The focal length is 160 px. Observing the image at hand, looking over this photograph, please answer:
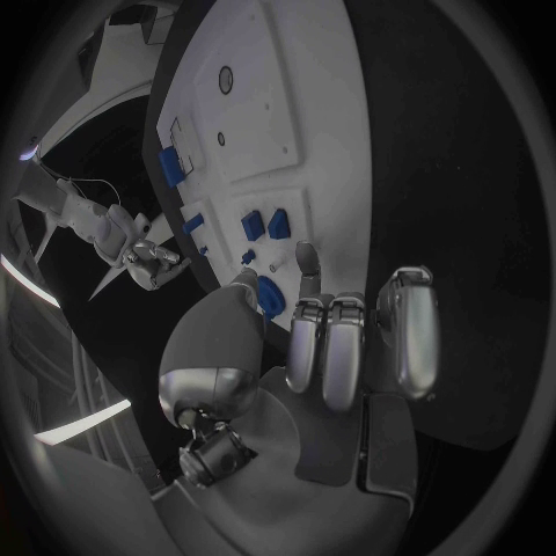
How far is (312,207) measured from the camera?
12.3 centimetres

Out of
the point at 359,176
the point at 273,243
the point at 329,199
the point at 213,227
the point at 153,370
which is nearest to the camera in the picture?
the point at 359,176

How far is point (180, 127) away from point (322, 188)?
193mm

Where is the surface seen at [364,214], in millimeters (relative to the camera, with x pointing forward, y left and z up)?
(98, -59, 37)

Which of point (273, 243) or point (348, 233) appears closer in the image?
point (348, 233)

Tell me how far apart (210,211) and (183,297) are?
51.06 inches

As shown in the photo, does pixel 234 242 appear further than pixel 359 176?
Yes

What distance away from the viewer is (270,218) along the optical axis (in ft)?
0.487

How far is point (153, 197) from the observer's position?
1056 millimetres

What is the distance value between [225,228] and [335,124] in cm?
20.5

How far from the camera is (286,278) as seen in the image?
0.201 m

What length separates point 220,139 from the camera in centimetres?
13.1

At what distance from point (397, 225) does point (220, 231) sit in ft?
0.815

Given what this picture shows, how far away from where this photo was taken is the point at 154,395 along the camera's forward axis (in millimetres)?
916

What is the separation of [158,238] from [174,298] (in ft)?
1.559

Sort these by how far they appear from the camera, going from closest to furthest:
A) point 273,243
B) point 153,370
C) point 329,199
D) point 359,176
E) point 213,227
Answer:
point 359,176 < point 329,199 < point 273,243 < point 213,227 < point 153,370

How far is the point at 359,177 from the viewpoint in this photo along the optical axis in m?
0.087

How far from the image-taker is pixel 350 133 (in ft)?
0.248

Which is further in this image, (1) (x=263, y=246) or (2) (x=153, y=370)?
(2) (x=153, y=370)

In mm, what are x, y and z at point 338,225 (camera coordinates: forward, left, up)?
(116, -45, 35)

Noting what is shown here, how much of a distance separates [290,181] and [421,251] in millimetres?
112

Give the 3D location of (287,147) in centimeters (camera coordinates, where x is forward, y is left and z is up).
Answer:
(9.8, -0.5, 7.7)

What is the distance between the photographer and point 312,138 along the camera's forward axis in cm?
9.2
